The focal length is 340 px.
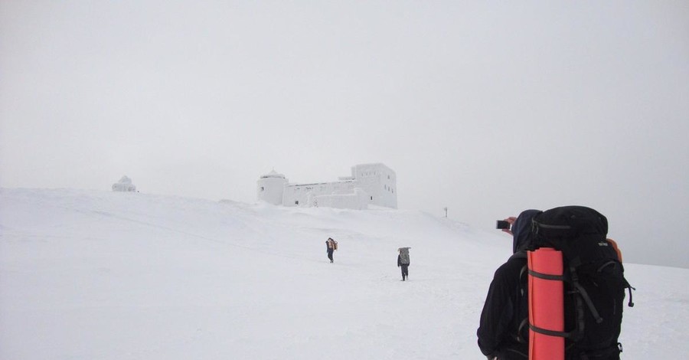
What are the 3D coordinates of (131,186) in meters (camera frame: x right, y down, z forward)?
(-28.17, 0.86, 45.00)

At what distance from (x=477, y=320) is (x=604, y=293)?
593 cm

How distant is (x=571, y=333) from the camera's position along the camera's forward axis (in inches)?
94.0

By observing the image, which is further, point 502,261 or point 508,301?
point 502,261

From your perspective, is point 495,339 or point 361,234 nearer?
point 495,339

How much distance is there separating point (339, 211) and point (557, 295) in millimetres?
34702

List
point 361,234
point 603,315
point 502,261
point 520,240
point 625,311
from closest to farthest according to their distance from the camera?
point 603,315 → point 520,240 → point 625,311 → point 502,261 → point 361,234

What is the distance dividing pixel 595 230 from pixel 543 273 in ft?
1.69

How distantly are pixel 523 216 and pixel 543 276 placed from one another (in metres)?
0.67

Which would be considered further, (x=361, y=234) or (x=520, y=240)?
(x=361, y=234)

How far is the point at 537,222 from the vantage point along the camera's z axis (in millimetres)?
2652

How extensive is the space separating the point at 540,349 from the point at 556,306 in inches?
13.1

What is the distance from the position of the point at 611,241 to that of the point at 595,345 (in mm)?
826

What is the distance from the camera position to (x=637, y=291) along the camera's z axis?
12.4 meters

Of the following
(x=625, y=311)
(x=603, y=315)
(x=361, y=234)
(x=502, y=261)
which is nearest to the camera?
(x=603, y=315)

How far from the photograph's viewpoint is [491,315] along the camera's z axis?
2789mm

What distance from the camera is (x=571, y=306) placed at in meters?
2.48

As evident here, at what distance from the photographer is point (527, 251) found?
2.69m

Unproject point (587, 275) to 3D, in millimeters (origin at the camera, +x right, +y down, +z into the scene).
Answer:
(1749, 686, 2451)

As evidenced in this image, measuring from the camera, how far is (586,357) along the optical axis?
7.84ft

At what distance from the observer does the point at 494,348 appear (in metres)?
2.87

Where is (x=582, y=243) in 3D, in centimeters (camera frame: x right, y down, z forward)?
(172, 46, 246)

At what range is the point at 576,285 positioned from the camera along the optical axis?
2400 mm
